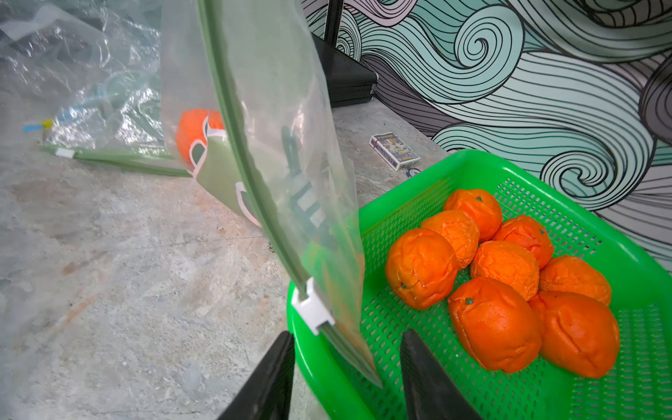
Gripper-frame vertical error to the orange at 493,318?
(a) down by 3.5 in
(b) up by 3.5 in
a
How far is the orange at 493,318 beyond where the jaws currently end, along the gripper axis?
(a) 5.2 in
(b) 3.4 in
b
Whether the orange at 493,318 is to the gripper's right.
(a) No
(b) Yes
b
